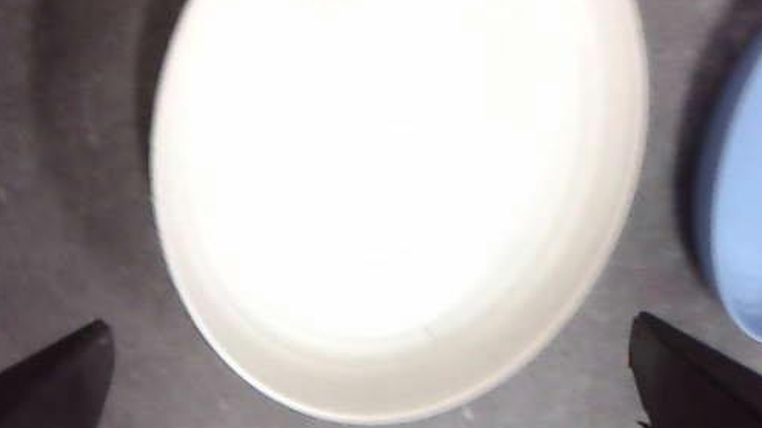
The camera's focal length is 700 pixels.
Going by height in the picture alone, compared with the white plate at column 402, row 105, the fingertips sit lower.
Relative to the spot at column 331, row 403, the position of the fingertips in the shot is higher.
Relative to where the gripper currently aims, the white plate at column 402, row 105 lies 1 cm to the right and 0 cm up.
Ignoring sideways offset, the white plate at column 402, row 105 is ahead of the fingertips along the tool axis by 15 cm.
